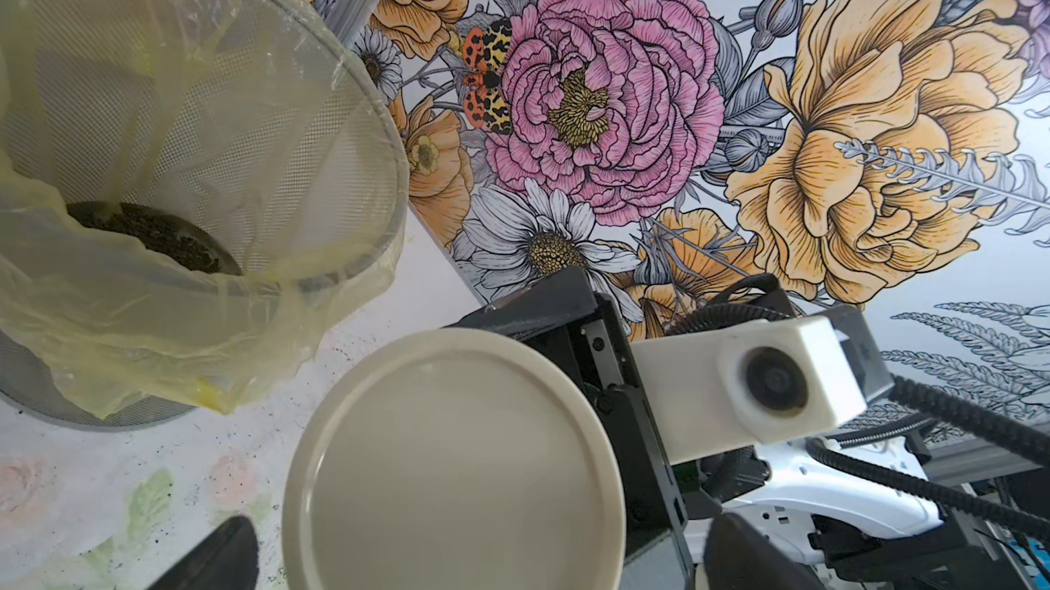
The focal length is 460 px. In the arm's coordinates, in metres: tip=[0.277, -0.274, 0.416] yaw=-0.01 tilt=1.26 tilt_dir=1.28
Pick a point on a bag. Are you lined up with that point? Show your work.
Bag: at (128, 340)
Going straight down, the gripper lands at: (439, 557)
Offset right in the picture ≈ -0.077 m
Offset up in the picture ≈ 0.087 m
Picture right, in the arm's axes = (cos(yaw), sin(yaw)) = (cos(-0.01), sin(-0.01)) = (1.000, -0.010)
Picture up, in the arm's axes = (-sin(yaw), cos(yaw)) = (0.010, 1.000)
Move = offset right * picture right + offset up * picture up = -0.077 * (1.000, -0.010) + 0.087 * (0.010, 1.000) = (-0.076, 0.088) m
Target = tip + move = (0.277, -0.274) + (-0.076, 0.088) = (0.201, -0.186) m
Length of the move = sqrt((-0.076)^2 + 0.088^2) = 0.116 m
Lined up (within 0.02 m)? 0.116 >= 0.02, so no
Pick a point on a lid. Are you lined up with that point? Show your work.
Lid: at (449, 510)
Going straight down, the gripper lands at: (439, 557)
Offset right in the picture ≈ -0.001 m
Offset up in the picture ≈ 0.008 m
Picture right, in the arm's axes = (cos(yaw), sin(yaw)) = (cos(-0.01), sin(-0.01)) = (1.000, -0.010)
Picture up, in the arm's axes = (-sin(yaw), cos(yaw)) = (0.010, 1.000)
Move = offset right * picture right + offset up * picture up = -0.001 * (1.000, -0.010) + 0.008 * (0.010, 1.000) = (-0.001, 0.008) m
Target = tip + move = (0.277, -0.274) + (-0.001, 0.008) = (0.276, -0.266) m
Length of the move = sqrt((-0.001)^2 + 0.008^2) = 0.008 m
Lined up (within 0.02 m)? 0.008 < 0.02, so yes
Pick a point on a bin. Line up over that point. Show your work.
Bin: at (393, 168)
Going straight down, the gripper lands at: (439, 557)
Offset right in the picture ≈ 0.022 m (measured in the arm's xy plane; from this camera angle, the point appears left of the landing spot)
Offset up in the picture ≈ 0.270 m
Picture right, in the arm's axes = (cos(yaw), sin(yaw)) = (cos(-0.01), sin(-0.01)) = (1.000, -0.010)
Picture up, in the arm's axes = (-sin(yaw), cos(yaw)) = (0.010, 1.000)
Move = offset right * picture right + offset up * picture up = 0.022 * (1.000, -0.010) + 0.270 * (0.010, 1.000) = (0.025, 0.270) m
Target = tip + move = (0.277, -0.274) + (0.025, 0.270) = (0.302, -0.004) m
Length of the move = sqrt(0.025^2 + 0.270^2) = 0.271 m
Lined up already (within 0.02 m)? 0.271 >= 0.02, so no
